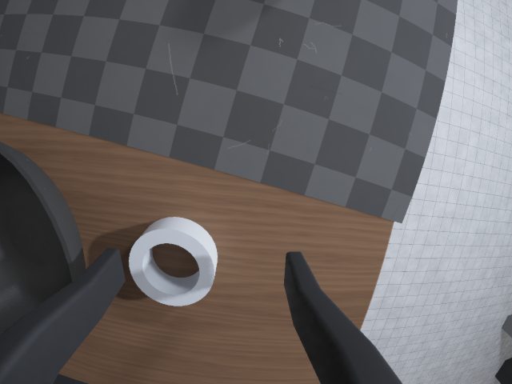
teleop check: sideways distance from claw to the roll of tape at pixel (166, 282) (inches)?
left: 1.1in
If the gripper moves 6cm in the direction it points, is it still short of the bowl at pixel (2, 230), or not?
no
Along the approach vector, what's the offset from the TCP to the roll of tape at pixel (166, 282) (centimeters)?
around 3.0cm
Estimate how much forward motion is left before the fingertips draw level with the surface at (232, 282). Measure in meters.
around 0.039m
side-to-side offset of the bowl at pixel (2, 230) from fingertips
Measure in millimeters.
left: 159mm
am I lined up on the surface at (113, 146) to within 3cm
no
